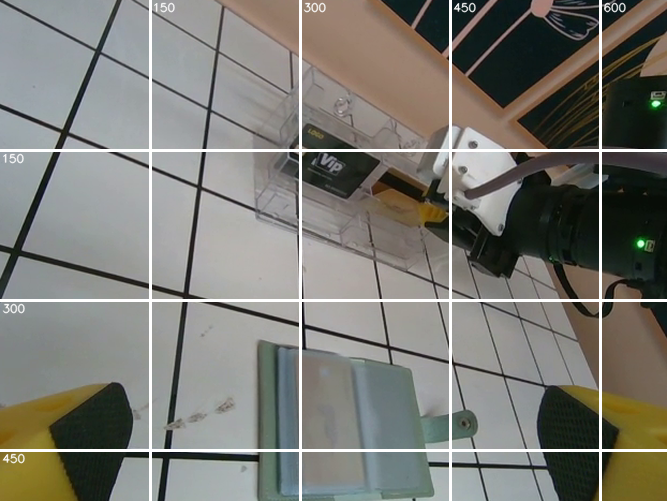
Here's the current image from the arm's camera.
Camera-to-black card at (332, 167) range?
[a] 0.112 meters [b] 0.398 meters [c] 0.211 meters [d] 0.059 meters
b
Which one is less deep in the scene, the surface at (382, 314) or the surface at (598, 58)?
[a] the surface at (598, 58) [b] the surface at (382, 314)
b
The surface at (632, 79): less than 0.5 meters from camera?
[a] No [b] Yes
b
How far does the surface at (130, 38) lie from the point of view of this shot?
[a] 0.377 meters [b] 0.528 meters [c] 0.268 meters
a
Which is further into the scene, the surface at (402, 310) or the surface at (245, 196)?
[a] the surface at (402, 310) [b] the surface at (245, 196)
a
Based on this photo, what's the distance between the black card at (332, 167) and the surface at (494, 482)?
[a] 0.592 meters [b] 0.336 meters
b
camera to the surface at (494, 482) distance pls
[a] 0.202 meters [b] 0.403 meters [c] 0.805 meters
b
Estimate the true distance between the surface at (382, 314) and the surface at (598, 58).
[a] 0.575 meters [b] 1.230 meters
a
